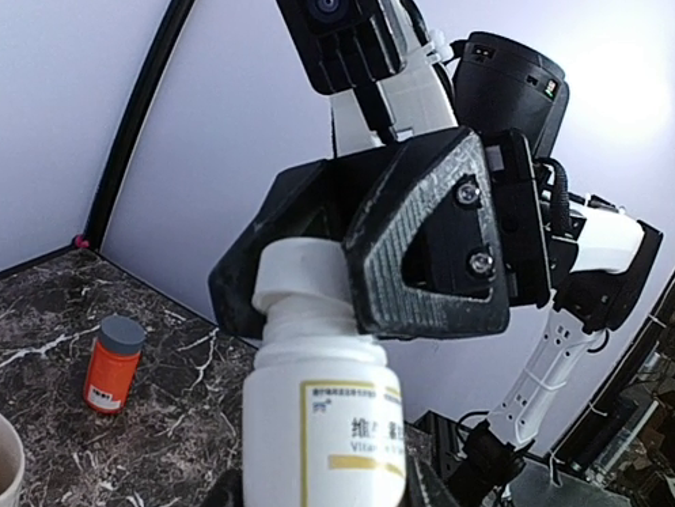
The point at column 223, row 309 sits 4.1 inches from the camera.
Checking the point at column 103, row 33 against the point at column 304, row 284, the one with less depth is the point at column 304, row 284.
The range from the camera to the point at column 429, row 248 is 5.3 inches.
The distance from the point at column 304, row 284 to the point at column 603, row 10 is 31.3 inches.
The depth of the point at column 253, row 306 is 4.2 inches.
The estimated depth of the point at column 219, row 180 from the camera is 30.9 inches.
